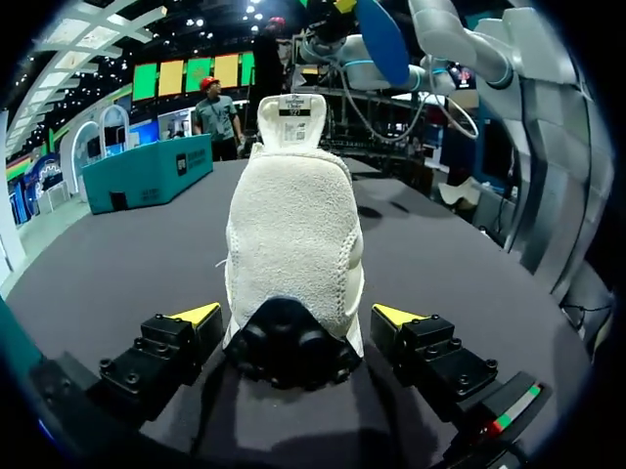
1. How much farther away does the spot at (211,227) sit than the spot at (257,235)?
1: 4 in
2: 16 in
3: 8 in
4: 2 in
3: 8 in
2. How far into the scene is the spot at (384,121), counting from the camera?
1: 93 in
2: 170 in
1: 93 in
3. Depth of the spot at (325,267) from the viewer?
1: 3 in
2: 4 in
3: 6 in
1: 3 in
4. Range to the spot at (468,307)?
1: 6 in
2: 4 in
1: 6 in
5. Which object lies further away from the lens, the spot at (376,152) or the spot at (297,307)?
1: the spot at (297,307)
2: the spot at (376,152)
2: the spot at (376,152)
